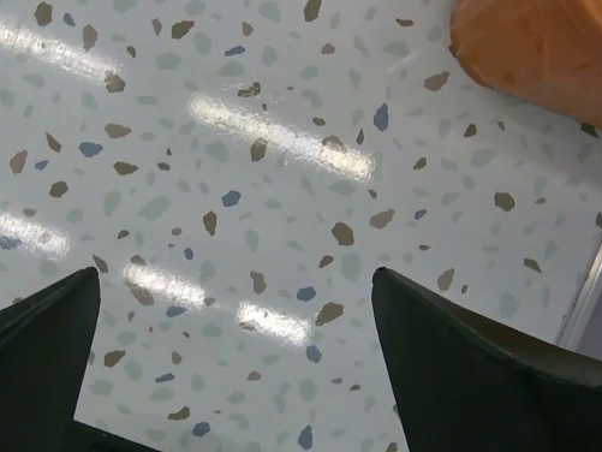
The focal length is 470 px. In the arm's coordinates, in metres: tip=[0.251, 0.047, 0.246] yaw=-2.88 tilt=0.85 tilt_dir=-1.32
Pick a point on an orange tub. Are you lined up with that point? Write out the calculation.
Orange tub: pixel (532, 22)
Spot straight below the gripper: (237, 232)
Error right in the picture ≈ 0.168 m
Error up in the picture ≈ 0.125 m
Picture right, in the arm's axes = (cos(yaw), sin(yaw)) = (cos(-2.88), sin(-2.88)) = (-0.966, -0.259)
Picture up, in the arm's axes = (-sin(yaw), cos(yaw)) = (0.259, -0.966)
Move = error right · picture right + error up · picture up = 0.168 · (-0.966, -0.259) + 0.125 · (0.259, -0.966) = (-0.130, -0.164) m
Target = tip + move = (0.251, 0.047) + (-0.130, -0.164) = (0.121, -0.117) m
Distance to move = √((-0.130)² + (-0.164)²) = 0.209 m
Lined up (within 0.02 m)? 0.209 ≥ 0.02, so no
